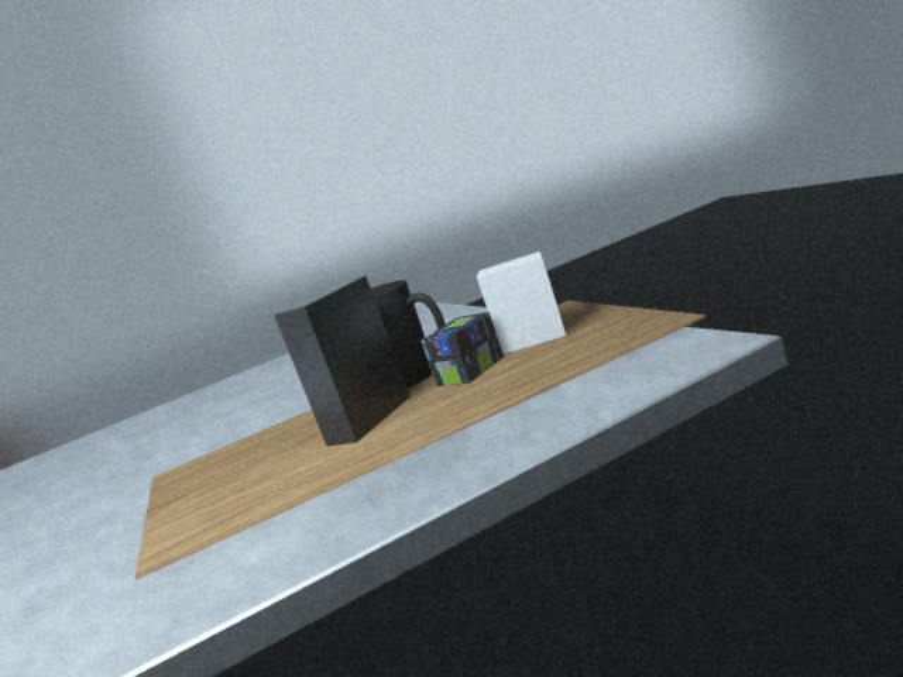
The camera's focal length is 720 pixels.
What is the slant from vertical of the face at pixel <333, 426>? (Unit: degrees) 0°
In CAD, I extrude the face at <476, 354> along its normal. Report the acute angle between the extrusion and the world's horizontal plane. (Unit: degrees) 0°
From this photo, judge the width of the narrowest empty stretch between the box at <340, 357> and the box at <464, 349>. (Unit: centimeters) 3.0 cm
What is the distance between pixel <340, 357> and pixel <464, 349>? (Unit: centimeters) 13.0 cm
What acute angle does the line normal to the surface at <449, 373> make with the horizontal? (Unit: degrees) 0°
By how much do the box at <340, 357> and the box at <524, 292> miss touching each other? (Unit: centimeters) 11.4 cm
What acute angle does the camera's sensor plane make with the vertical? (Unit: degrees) 12°
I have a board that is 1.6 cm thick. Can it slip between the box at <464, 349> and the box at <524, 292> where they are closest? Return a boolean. false
